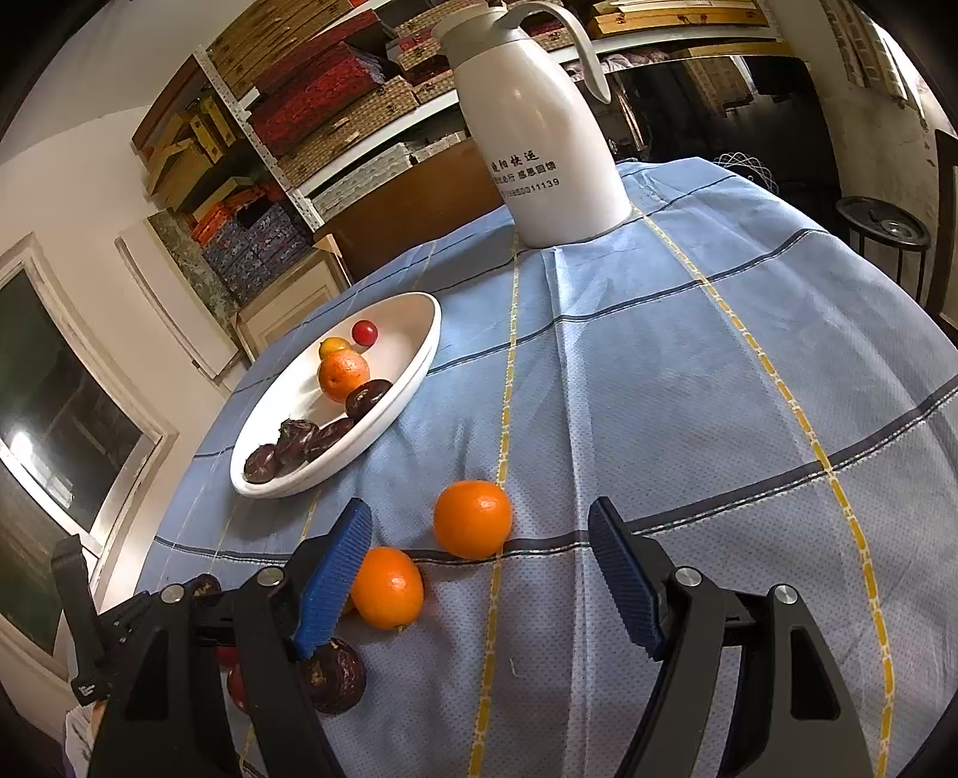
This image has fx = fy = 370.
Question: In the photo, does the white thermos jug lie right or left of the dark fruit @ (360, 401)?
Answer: Right

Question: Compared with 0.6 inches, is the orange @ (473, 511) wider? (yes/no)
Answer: Yes

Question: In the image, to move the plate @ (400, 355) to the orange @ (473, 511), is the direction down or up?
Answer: Down

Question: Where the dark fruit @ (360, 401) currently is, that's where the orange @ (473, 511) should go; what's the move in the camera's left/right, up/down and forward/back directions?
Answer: 3.4 inches left, then 1.9 inches up, then 4.4 inches forward

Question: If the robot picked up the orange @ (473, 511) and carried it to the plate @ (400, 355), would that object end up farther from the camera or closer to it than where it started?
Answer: Farther

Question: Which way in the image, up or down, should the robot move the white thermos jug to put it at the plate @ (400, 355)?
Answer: Down

